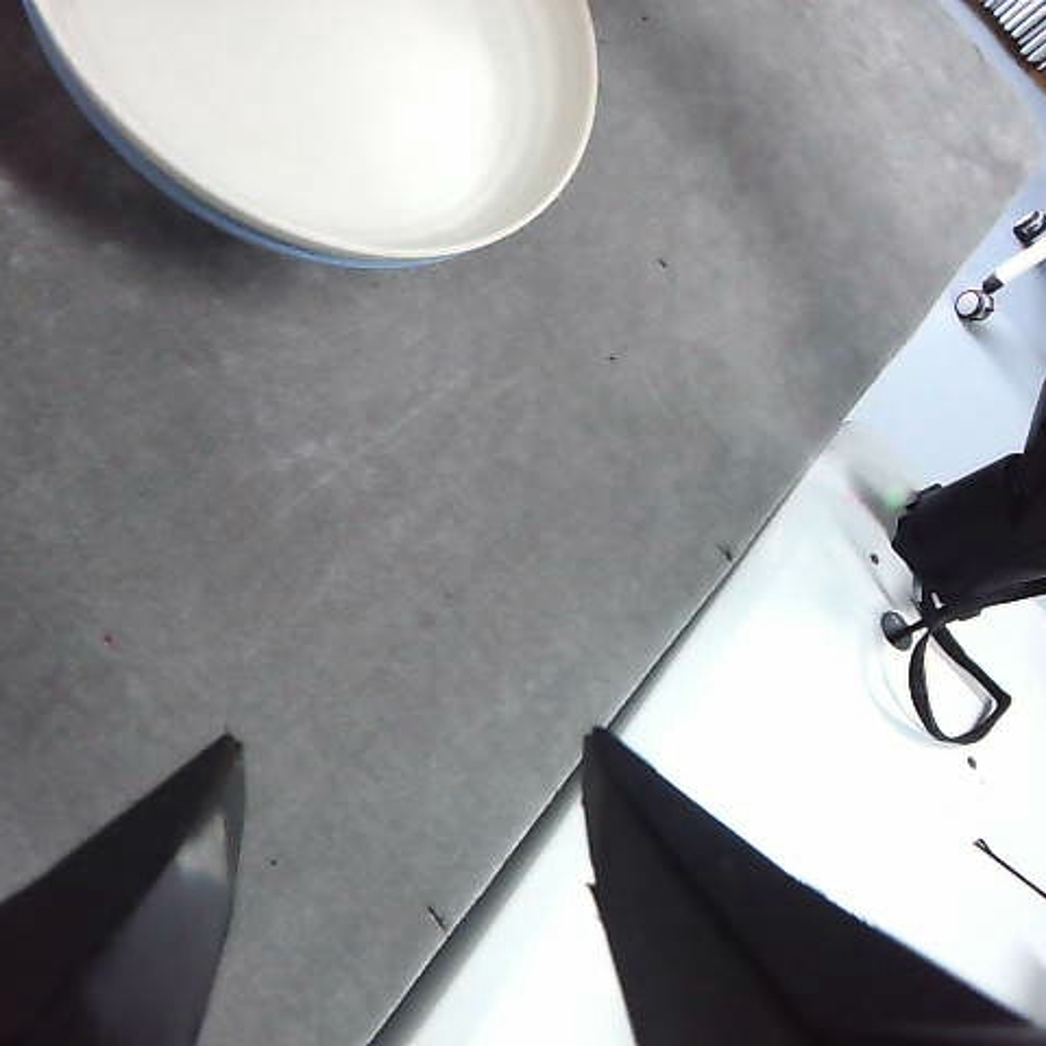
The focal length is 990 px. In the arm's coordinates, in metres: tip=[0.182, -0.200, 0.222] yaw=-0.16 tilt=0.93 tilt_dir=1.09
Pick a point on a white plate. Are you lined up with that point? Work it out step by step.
White plate: at (356, 99)
Going straight down, the gripper lands at: (143, 941)
Error right in the picture ≈ 0.033 m
Error up in the picture ≈ 0.309 m
Picture right, in the arm's axes = (cos(yaw), sin(yaw)) = (cos(-0.16), sin(-0.16)) = (0.987, -0.159)
Picture up, in the arm's axes = (-sin(yaw), cos(yaw)) = (0.159, 0.987)
Move = error right * picture right + error up * picture up = 0.033 * (0.987, -0.159) + 0.309 * (0.159, 0.987) = (0.082, 0.300) m
New position = tip + move = (0.182, -0.200) + (0.082, 0.300) = (0.264, 0.100) m
Distance to move = sqrt(0.082^2 + 0.300^2) = 0.311 m
Lined up (within 0.02 m)? 0.311 >= 0.02, so no
